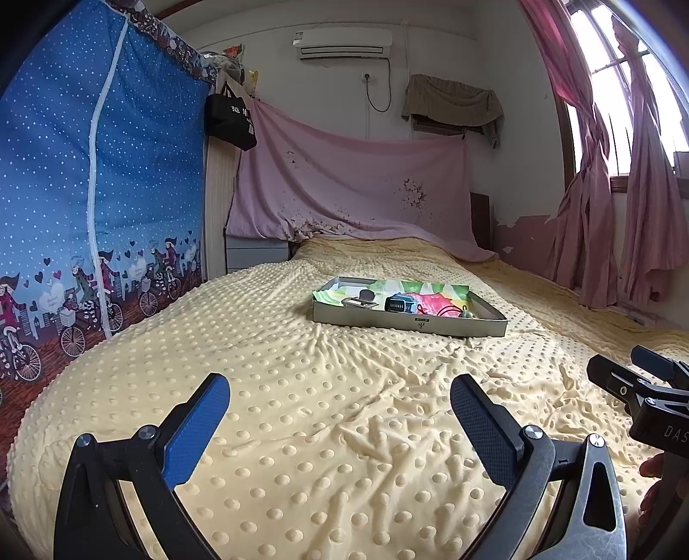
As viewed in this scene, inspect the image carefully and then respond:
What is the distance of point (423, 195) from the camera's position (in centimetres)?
178.4

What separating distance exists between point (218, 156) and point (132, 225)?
86.6cm

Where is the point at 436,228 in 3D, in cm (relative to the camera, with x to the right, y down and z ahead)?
(69.9, -52.0, 179.7)

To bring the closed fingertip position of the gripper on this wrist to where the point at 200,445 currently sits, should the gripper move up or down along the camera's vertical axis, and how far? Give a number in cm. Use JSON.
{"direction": "down", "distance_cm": 1.8}

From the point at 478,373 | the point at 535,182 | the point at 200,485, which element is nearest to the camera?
the point at 200,485

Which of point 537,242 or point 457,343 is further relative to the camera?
point 537,242

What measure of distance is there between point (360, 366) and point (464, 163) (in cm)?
205.2

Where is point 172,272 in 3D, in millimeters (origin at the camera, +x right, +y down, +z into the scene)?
(-701, -115, 943)

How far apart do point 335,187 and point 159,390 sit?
1782mm

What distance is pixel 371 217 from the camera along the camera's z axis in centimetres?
168.1

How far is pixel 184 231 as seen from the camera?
1015 millimetres

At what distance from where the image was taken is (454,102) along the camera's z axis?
148.5 cm

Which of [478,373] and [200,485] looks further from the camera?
[478,373]

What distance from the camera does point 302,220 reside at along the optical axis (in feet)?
5.14

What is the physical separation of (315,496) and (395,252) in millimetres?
1340

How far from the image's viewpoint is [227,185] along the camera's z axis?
1483mm

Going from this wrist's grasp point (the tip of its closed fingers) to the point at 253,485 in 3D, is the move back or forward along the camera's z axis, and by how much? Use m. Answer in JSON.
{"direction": "forward", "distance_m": 0.023}

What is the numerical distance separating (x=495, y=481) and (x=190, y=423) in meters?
0.10

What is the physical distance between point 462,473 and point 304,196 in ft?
5.71

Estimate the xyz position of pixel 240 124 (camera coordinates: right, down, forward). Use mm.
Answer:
(-551, -965, 1149)

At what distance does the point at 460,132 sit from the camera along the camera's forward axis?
1658mm

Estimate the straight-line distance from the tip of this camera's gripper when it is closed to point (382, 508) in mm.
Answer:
108

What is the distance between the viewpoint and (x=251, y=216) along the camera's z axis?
5.018ft

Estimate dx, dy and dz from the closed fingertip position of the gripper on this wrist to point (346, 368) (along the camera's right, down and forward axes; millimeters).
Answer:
(7, 46, 181)

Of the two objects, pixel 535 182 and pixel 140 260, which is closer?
pixel 140 260

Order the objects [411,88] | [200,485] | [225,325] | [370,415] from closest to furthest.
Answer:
1. [200,485]
2. [370,415]
3. [225,325]
4. [411,88]

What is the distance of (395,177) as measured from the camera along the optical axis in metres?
1.78
